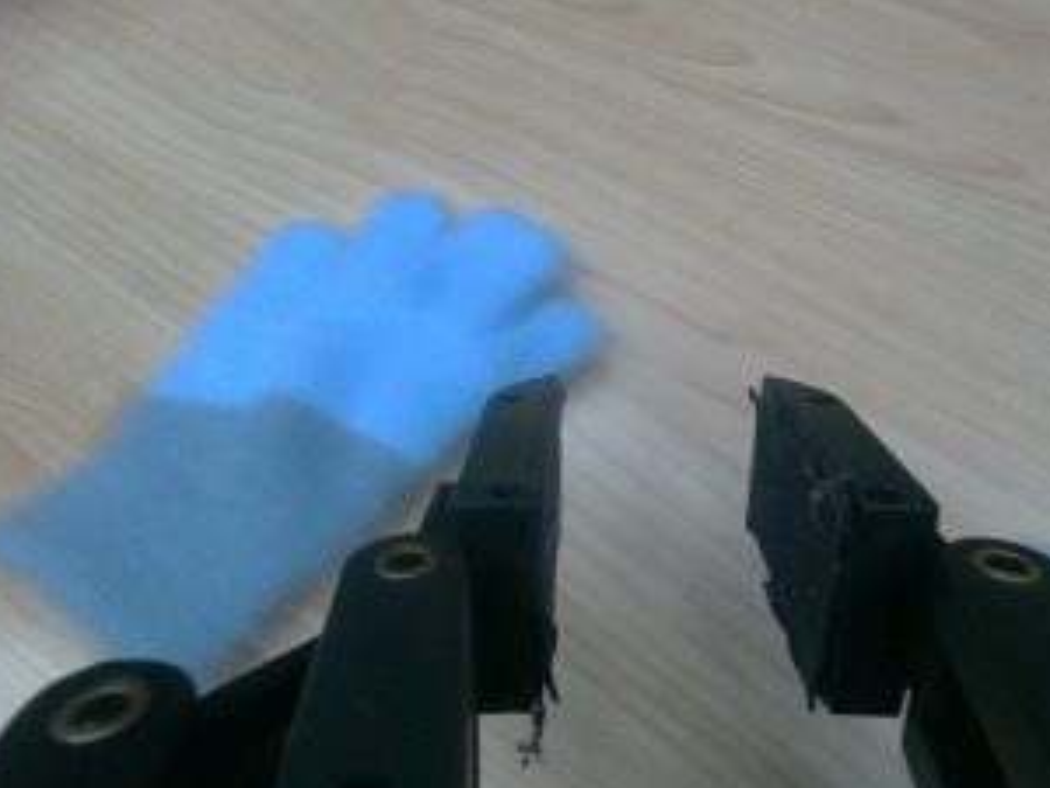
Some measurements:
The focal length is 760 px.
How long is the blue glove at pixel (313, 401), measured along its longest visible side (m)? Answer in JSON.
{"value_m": 0.129}
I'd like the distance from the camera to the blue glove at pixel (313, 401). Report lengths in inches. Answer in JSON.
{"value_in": 6.3}
